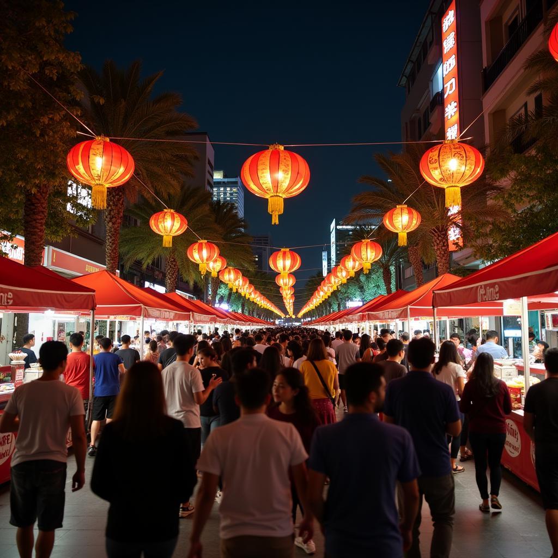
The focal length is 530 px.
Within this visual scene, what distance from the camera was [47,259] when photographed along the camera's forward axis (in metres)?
22.5

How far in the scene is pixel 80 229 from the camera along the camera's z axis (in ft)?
88.8

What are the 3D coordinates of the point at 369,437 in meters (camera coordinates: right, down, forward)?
(0.47, 0.82, 2.73)

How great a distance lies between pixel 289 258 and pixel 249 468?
747 inches

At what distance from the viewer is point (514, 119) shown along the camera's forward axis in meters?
14.5

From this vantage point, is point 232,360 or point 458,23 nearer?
point 232,360

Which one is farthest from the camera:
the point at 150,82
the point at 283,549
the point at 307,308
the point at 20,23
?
the point at 307,308

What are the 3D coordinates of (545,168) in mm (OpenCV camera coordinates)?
(6178, -2568, 12188)

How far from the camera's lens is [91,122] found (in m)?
17.4

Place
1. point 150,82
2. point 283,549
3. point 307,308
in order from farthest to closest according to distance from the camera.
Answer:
point 307,308
point 150,82
point 283,549

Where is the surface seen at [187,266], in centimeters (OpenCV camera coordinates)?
(-528, -74, 3044)

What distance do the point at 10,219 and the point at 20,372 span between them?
7601mm

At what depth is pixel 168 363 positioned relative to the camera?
28.8ft

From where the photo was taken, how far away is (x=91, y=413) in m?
9.21

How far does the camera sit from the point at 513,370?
961cm

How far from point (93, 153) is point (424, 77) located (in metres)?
35.8

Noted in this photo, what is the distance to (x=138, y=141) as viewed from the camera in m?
19.4

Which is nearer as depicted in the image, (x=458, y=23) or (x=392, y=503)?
(x=392, y=503)

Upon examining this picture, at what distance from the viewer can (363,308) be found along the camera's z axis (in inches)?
850

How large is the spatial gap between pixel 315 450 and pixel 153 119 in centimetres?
1832

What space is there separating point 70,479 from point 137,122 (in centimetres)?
1425

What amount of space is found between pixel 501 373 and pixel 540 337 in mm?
12745

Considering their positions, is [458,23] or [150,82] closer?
[150,82]
